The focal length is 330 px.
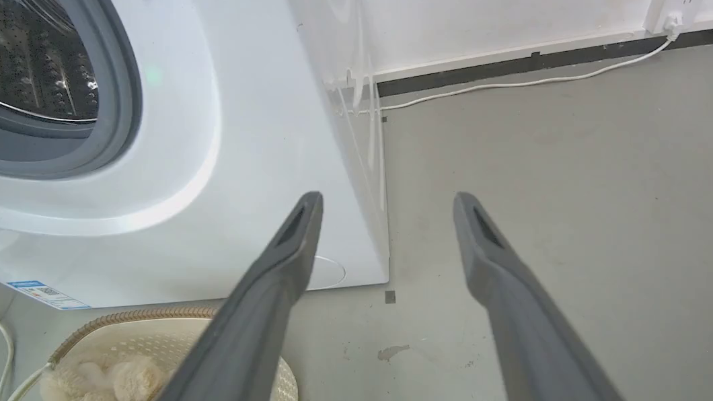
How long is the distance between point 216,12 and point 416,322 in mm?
453

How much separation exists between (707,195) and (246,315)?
0.734m

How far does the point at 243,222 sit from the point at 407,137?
477 mm

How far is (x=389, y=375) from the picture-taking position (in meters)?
0.459

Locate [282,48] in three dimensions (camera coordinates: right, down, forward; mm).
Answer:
(-51, -104, 223)

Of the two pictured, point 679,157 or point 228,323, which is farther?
point 679,157

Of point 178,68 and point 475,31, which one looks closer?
point 178,68

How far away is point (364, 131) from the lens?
0.446 m

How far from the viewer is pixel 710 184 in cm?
49.8

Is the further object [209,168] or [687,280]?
[687,280]

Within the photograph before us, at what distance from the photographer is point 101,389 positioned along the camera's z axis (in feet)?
1.263

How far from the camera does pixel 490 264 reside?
8.1 cm

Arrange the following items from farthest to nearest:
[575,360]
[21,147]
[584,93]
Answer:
[584,93] > [21,147] > [575,360]

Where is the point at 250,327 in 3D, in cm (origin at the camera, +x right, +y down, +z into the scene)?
(-2.1, 2.5, 6.9)

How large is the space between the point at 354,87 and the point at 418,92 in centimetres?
49.1

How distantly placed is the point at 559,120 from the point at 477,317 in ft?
1.542

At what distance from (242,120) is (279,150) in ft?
0.133

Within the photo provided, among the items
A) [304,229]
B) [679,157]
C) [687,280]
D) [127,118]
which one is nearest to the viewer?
[304,229]

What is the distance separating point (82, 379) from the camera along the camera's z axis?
1.263 ft

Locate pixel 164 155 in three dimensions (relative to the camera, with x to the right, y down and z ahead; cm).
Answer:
(-19.0, -4.5, 33.3)

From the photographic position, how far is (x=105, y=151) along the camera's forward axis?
0.331m

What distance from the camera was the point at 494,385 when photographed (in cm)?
42.0

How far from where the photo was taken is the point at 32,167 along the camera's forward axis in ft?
1.168
